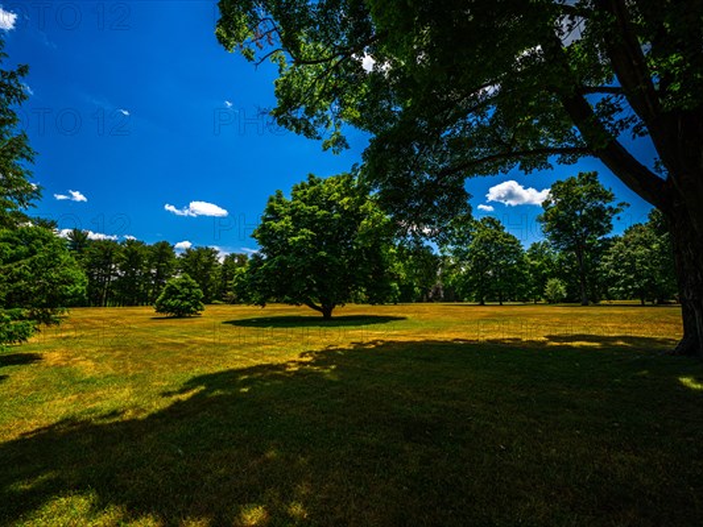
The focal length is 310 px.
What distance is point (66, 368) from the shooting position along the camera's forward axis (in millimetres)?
9948

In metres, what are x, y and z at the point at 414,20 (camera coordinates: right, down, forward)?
(1.08, -4.20, 5.37)

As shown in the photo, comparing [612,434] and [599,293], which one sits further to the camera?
[599,293]

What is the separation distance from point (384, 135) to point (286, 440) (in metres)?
8.93

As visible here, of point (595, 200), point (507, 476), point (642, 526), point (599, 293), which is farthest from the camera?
point (599, 293)

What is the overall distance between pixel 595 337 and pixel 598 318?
11.5 m

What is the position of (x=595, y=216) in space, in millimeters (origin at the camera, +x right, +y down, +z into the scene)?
(32768, -6303, 42649)

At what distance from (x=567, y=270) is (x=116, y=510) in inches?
2277

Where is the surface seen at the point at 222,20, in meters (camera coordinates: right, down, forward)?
(-3.96, -7.40, 9.28)

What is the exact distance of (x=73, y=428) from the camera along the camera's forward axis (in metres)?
5.31

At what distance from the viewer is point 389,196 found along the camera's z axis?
449 inches

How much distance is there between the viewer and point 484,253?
57.1 metres

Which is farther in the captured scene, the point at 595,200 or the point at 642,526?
the point at 595,200

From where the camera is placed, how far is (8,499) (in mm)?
3418

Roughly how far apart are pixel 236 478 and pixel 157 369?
731 cm

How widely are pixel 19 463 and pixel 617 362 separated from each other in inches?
509

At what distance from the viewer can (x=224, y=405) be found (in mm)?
6231

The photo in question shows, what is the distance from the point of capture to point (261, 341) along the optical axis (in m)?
14.5

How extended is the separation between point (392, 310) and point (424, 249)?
28.0 meters

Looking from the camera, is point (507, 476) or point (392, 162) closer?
point (507, 476)

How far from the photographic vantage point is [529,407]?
5.81 m

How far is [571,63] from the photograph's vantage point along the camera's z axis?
7448 mm

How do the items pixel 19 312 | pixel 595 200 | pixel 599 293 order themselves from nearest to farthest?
1. pixel 19 312
2. pixel 595 200
3. pixel 599 293
